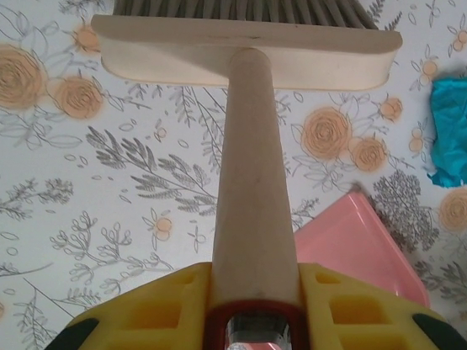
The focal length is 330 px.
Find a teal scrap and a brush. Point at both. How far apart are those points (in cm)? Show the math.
Teal scrap: at (460, 130), depth ≈ 24.0 cm
Brush: at (246, 46), depth ≈ 14.7 cm
Offset across the image ≈ 16.1 cm
Depth offset = 24.0 − 14.7 = 9.3 cm
Straight-line distance = √(offset across the image² + depth offset²) = √(16.1² + 9.3²) = 18.6 cm
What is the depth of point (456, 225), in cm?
29.1
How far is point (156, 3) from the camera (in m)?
0.17
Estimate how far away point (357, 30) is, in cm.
16.1
